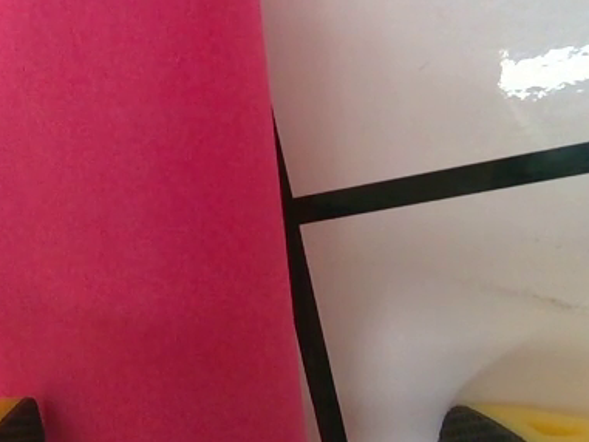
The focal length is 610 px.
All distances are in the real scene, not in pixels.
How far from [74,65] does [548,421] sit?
0.08 m

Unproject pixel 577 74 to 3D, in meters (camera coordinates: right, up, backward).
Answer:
(0.035, 0.018, -0.079)

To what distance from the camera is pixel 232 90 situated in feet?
0.27

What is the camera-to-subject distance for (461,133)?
8.2 centimetres

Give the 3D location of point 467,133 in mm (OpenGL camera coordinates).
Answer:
(23, 11, -82)

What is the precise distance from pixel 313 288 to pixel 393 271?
1.2 centimetres

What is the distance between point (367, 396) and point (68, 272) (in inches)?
1.96

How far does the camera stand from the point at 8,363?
10.0 centimetres

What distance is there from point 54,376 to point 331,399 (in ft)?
0.15

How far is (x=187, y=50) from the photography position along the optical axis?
3.26 inches

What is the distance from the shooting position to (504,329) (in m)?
0.09

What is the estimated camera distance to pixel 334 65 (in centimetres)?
8.2

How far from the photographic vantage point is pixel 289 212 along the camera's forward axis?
0.09 metres

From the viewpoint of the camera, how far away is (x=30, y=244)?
0.308 ft
